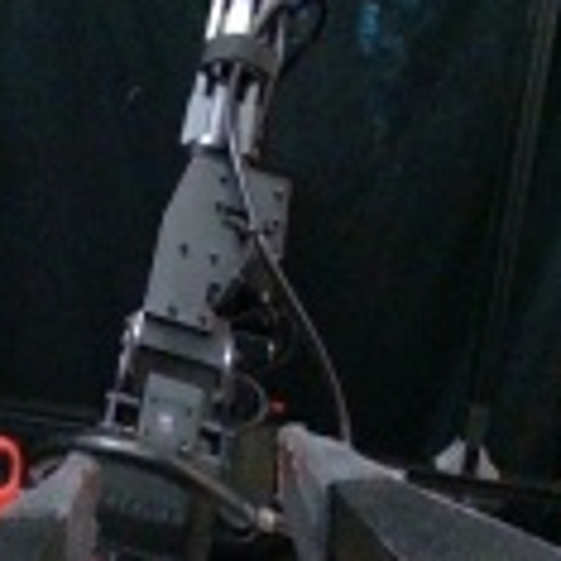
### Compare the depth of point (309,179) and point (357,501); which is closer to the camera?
point (357,501)

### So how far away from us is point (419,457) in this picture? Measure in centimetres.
85.3

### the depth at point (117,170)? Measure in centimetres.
80.9

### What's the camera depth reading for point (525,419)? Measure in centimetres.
85.3

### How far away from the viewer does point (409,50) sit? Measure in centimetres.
81.0

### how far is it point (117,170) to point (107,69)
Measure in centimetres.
8.0

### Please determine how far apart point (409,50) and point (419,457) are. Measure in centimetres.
32.8

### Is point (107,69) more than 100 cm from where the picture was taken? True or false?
false

